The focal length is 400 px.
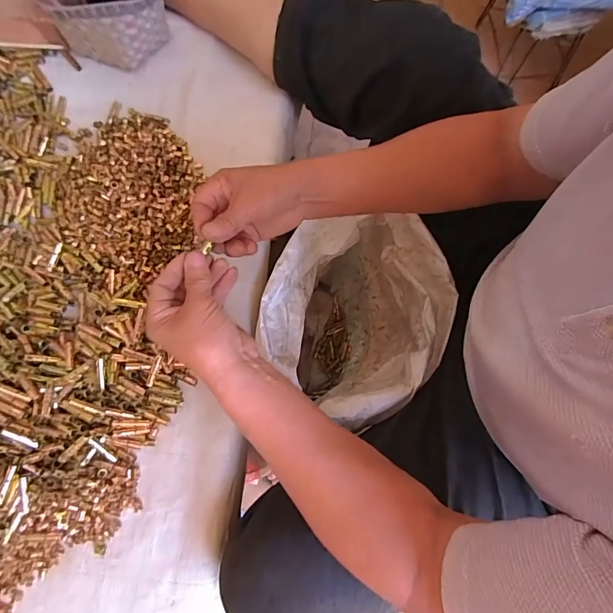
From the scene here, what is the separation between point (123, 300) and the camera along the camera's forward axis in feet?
1.554

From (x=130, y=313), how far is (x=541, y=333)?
43.4 cm

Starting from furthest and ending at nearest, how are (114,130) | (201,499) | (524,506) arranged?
1. (114,130)
2. (201,499)
3. (524,506)

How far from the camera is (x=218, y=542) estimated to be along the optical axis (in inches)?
17.00

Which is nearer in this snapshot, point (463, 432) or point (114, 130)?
point (463, 432)

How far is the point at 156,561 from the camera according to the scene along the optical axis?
425mm

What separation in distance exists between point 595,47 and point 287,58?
3.710 ft

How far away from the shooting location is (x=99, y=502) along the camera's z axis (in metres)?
0.448

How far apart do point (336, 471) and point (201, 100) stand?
0.521 meters

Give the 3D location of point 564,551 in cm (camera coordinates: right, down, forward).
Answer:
(14.9, 14.1, 22.5)

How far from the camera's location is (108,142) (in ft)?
1.779

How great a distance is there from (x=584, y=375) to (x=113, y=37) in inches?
25.33

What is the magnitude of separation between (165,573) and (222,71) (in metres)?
0.639

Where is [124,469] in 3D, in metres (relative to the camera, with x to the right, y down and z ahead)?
(-0.208, 0.186, 0.458)

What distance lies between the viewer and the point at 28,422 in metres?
0.455

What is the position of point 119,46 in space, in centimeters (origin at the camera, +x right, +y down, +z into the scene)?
(-24.9, -34.7, 53.2)

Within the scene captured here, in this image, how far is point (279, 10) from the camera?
508 mm

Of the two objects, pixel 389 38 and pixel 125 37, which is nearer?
pixel 389 38

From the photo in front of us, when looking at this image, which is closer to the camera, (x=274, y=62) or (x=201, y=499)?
(x=201, y=499)

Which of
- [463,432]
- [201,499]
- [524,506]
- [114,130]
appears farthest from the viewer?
[114,130]

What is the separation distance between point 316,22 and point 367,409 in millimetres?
468

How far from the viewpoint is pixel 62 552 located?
1.475ft

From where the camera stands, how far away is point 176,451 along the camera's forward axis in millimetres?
463
